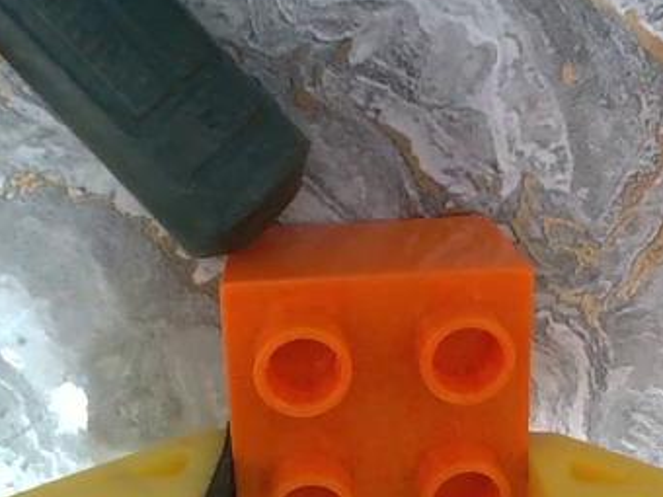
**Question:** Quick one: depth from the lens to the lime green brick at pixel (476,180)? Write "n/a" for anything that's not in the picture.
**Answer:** n/a

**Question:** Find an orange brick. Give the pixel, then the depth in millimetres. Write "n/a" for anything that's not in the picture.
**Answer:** (377,344), 78 mm

